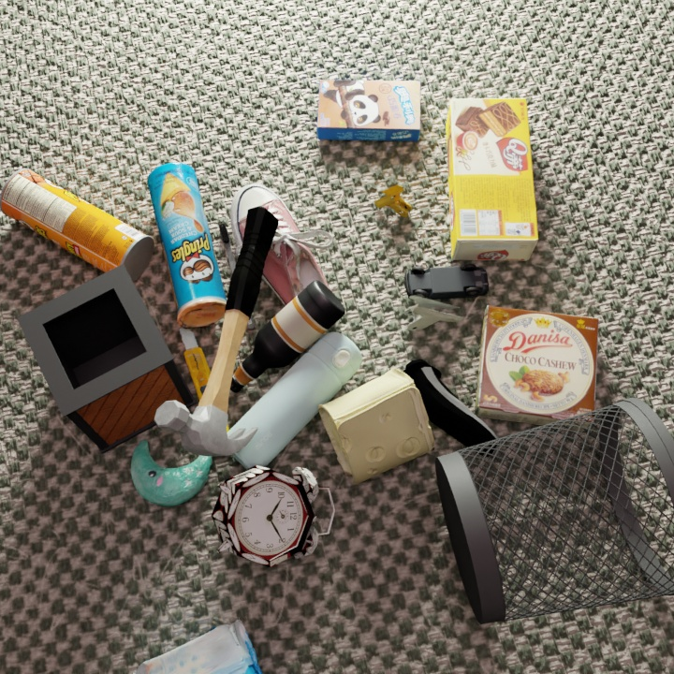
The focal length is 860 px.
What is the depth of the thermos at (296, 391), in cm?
109.4
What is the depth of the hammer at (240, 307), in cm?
104.7
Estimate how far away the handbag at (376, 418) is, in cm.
106.5
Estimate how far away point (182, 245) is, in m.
1.143
